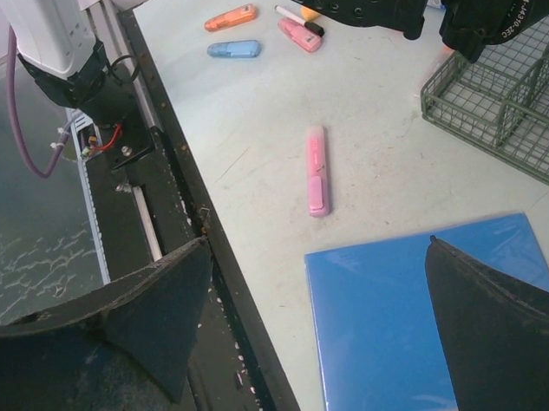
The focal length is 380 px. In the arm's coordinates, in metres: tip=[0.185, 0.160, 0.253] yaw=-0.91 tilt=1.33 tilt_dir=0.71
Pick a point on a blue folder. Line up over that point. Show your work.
Blue folder: at (381, 352)
Going straight down, the gripper lands at: (375, 321)
Offset right in the image ≈ 0.004 m
Offset up in the image ≈ -0.027 m
Image right, in the arm's axes = (cos(yaw), sin(yaw)) = (cos(-0.91), sin(-0.91)) = (0.614, -0.790)
Image up, in the arm's axes = (-sin(yaw), cos(yaw)) = (0.790, 0.614)
Move = offset right · image right + offset up · image up = 0.004 · (0.614, -0.790) + (-0.027) · (0.790, 0.614) = (-0.019, -0.020) m
Goal = tip + move = (0.185, 0.160) + (-0.019, -0.020) = (0.166, 0.140) m
Length of the move = √((-0.019)² + (-0.020)²) = 0.028 m
Lined up already (within 0.02 m)? 0.028 ≥ 0.02, so no
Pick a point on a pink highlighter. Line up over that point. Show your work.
Pink highlighter: at (319, 209)
Going straight down, the gripper lands at: (375, 321)
Offset right in the image ≈ -0.053 m
Offset up in the image ≈ 0.121 m
Image right, in the arm's axes = (cos(yaw), sin(yaw)) = (cos(-0.91), sin(-0.91)) = (0.614, -0.790)
Image up, in the arm's axes = (-sin(yaw), cos(yaw)) = (0.790, 0.614)
Move = offset right · image right + offset up · image up = -0.053 · (0.614, -0.790) + 0.121 · (0.790, 0.614) = (0.063, 0.116) m
Goal = tip + move = (0.185, 0.160) + (0.063, 0.116) = (0.248, 0.276) m
Length of the move = √(0.063² + 0.116²) = 0.132 m
Lined up already (within 0.02 m)? 0.132 ≥ 0.02, so no
